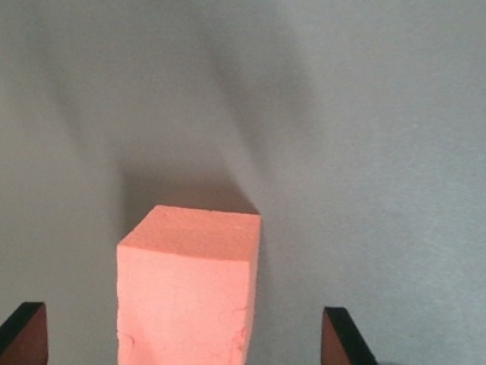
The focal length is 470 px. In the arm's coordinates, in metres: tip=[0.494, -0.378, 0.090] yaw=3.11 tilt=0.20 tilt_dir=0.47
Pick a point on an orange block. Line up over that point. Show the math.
Orange block: pixel (188, 306)
Spot straight below the gripper: (205, 286)
Error right in the image ≈ -0.008 m
Error up in the image ≈ -0.010 m
Image right, in the arm's axes = (cos(yaw), sin(yaw)) = (cos(3.11), sin(3.11)) = (-1.000, 0.032)
Image up, in the arm's axes = (-sin(yaw), cos(yaw)) = (-0.032, -1.000)
Move = error right × image right + error up × image up = -0.008 × (-1.000, 0.032) + (-0.010) × (-0.032, -1.000) = (0.008, 0.010) m
Goal = tip + move = (0.494, -0.378) + (0.008, 0.010) = (0.502, -0.368) m
Length of the move = √(0.008² + 0.010²) = 0.013 m
Lined up to begin with (within 0.02 m)? 0.013 < 0.02, so yes
